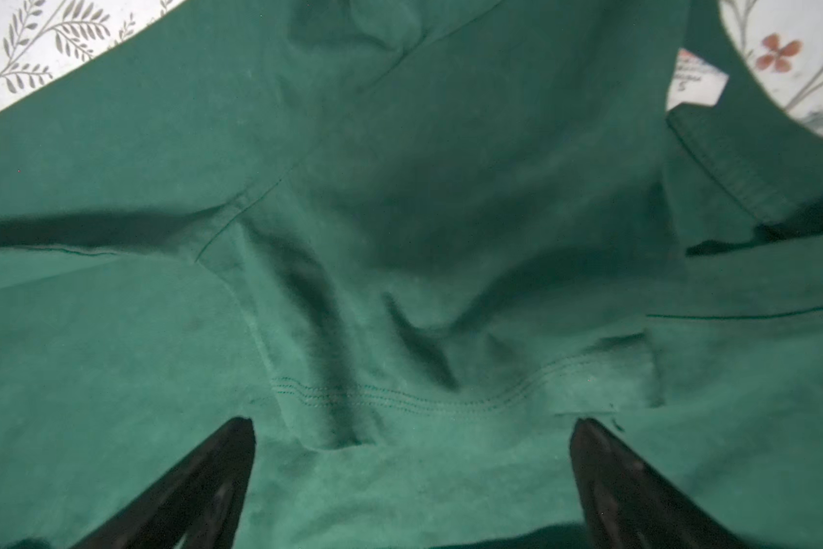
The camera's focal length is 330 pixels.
**Is the small white label at (698, 82) found on the right side of the jaws from the camera's view?**
yes

**Along the approach vector, what's the offset from the TCP to the small white label at (698, 82), in millimeters?**
Around 68mm to go.

**From the tips of the fingers, how far is it to the green t-shirt at (364, 214), in millimeters?**
Close to 84mm.

